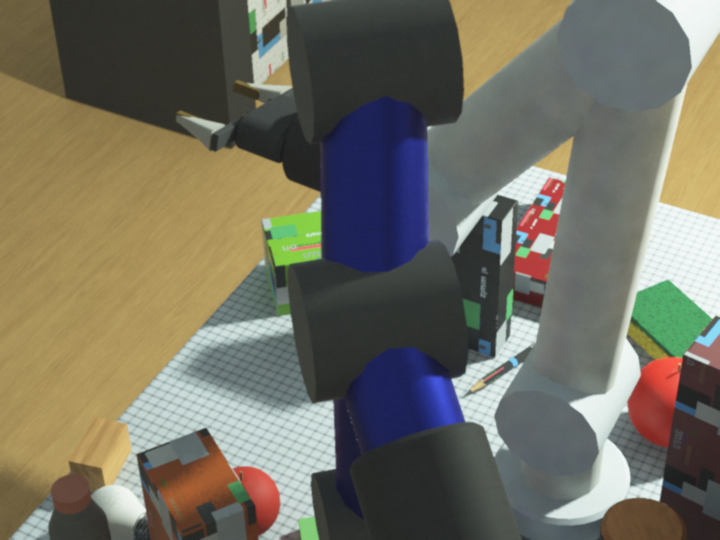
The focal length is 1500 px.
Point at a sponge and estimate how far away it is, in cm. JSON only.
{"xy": [666, 320], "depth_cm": 148.5}
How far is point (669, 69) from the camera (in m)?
0.974
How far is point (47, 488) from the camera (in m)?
2.206
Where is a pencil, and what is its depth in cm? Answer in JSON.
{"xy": [502, 369], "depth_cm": 146.3}
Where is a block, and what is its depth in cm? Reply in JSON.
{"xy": [101, 453], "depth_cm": 135.3}
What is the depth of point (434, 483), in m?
0.750
